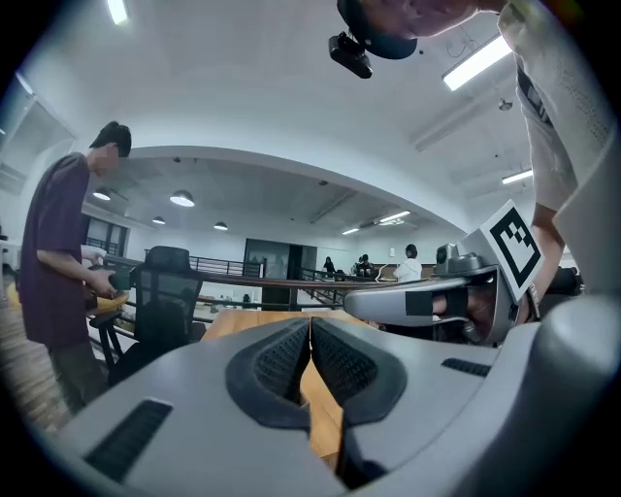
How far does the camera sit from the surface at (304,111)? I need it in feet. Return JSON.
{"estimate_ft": 5.1}

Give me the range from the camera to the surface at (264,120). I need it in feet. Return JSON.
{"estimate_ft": 4.7}

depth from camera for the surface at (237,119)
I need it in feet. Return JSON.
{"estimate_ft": 4.3}

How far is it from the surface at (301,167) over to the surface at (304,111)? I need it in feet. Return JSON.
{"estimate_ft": 2.9}

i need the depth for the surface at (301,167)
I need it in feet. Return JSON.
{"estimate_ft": 5.4}

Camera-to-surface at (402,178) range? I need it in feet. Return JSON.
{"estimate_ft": 6.7}

